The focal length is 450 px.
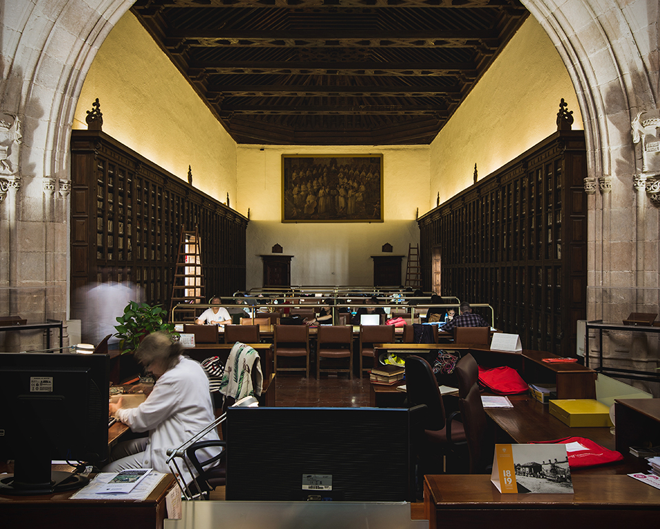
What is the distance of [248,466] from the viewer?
1.75 meters

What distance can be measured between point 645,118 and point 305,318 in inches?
269

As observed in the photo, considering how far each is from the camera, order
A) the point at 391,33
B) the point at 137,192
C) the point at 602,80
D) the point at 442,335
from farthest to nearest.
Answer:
the point at 391,33, the point at 137,192, the point at 442,335, the point at 602,80

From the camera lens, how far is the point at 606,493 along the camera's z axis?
5.79ft

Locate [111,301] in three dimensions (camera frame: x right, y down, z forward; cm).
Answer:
(-392, 67, 801)

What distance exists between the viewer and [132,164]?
354 inches

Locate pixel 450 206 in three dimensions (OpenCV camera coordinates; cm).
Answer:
(420, -201, 1548)

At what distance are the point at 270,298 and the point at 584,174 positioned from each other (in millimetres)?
6713

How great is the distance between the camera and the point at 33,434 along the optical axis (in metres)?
1.86

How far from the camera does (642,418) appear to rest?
274cm

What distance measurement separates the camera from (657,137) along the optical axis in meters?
5.16

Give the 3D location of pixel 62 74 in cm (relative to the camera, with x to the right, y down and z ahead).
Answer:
(-340, -241, 567)

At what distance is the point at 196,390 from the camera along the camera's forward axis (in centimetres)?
292

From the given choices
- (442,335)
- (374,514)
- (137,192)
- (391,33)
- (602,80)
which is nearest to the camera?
(374,514)

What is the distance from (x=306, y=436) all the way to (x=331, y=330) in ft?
18.8

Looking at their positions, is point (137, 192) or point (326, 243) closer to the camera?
point (137, 192)

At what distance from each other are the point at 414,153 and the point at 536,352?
17.6 meters

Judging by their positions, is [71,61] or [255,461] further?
[71,61]

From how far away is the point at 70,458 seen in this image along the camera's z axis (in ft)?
6.16

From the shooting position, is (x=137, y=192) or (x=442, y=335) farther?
(x=137, y=192)

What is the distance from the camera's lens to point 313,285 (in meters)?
19.9

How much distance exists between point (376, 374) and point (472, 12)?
10.8 metres

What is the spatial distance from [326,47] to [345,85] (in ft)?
11.1
